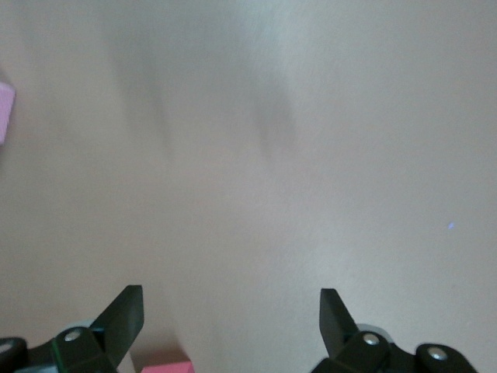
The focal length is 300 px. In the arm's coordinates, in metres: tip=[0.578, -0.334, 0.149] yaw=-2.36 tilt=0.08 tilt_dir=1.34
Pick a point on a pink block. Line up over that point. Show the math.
Pink block: at (4, 106)
Spot straight below the gripper: (252, 229)
Offset right in the picture ~ -0.255 m
Offset up in the picture ~ 0.132 m
Picture right, in the arm's axes = (cos(yaw), sin(yaw)) = (cos(-2.36), sin(-2.36)) = (-0.710, -0.704)
Picture up, in the arm's axes = (-sin(yaw), cos(yaw)) = (0.704, -0.710)
Move = offset right * picture right + offset up * picture up = -0.255 * (-0.710, -0.704) + 0.132 * (0.704, -0.710) = (0.274, 0.086) m
Target = tip + move = (0.578, -0.334) + (0.274, 0.086) = (0.852, -0.248) m
Distance to move = sqrt(0.274**2 + 0.086**2) = 0.287 m
Lined up before the move (within 0.02 m)? 0.287 >= 0.02, so no
